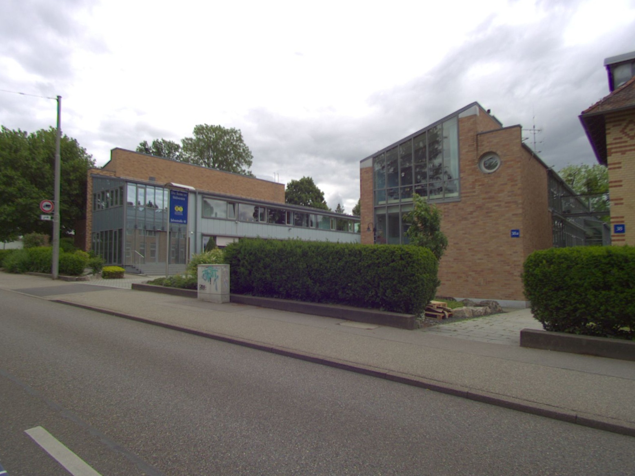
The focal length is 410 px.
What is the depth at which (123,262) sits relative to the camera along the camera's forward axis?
26556mm

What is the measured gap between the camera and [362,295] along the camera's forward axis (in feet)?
31.3

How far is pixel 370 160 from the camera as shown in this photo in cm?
2119

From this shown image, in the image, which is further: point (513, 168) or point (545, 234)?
point (545, 234)

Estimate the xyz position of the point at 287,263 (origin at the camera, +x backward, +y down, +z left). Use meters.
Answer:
(-10.55, 0.65, 0.80)

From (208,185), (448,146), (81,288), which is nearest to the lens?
(81,288)

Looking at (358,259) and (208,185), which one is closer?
(358,259)

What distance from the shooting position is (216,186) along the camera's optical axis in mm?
39616

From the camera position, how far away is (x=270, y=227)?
126 feet

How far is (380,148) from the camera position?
20.8m

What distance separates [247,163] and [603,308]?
5728 centimetres

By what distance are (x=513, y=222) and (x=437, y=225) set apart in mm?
4597

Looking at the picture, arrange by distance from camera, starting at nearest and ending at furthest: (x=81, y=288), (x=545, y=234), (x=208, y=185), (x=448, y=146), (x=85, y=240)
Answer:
(x=81, y=288)
(x=545, y=234)
(x=448, y=146)
(x=85, y=240)
(x=208, y=185)

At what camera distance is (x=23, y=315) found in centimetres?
857

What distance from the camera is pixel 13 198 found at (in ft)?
106

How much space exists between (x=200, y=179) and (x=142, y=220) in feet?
36.2

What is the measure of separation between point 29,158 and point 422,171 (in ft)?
93.5

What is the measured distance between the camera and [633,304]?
21.3 feet

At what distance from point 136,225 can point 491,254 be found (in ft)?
73.0

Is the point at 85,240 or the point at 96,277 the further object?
the point at 85,240

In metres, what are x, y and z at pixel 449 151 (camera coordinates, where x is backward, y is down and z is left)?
(-22.76, -4.57, -7.18)

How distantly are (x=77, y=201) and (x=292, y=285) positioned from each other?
2905cm

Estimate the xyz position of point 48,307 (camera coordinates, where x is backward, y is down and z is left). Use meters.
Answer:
(-10.10, 1.75, 6.98)
